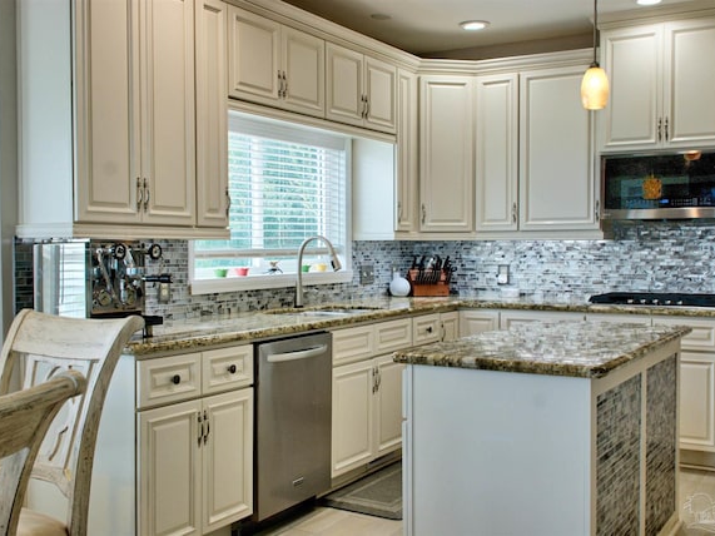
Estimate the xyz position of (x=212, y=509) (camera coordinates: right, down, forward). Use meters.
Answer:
(-0.57, 0.95, 3.08)

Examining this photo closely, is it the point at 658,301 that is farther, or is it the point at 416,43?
the point at 416,43

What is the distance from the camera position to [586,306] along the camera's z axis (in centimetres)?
462

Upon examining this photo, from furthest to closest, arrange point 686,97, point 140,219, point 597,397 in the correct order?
point 686,97, point 140,219, point 597,397

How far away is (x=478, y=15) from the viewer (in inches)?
189

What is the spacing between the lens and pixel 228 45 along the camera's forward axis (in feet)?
11.8

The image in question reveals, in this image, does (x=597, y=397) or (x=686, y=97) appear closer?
(x=597, y=397)

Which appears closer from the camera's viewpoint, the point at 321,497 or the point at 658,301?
the point at 321,497

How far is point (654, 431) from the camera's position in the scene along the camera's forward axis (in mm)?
3040

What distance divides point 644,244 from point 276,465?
2.92 m

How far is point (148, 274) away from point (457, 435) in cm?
174

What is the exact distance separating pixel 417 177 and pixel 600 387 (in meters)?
2.98

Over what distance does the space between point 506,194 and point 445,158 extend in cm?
47

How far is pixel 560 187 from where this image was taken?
4996 mm

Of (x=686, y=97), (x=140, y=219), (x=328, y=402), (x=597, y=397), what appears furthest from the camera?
(x=686, y=97)

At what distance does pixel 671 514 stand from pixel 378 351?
1606 millimetres

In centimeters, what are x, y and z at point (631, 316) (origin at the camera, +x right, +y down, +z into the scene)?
(157, 28, 449)

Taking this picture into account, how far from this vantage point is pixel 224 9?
3.57 m

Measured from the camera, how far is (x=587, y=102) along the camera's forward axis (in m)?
3.45

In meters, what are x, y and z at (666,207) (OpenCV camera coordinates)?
(1.83, -0.36, 4.66)

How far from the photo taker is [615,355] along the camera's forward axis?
8.22ft

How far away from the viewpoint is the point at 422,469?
2.61 m

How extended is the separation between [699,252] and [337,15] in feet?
8.78
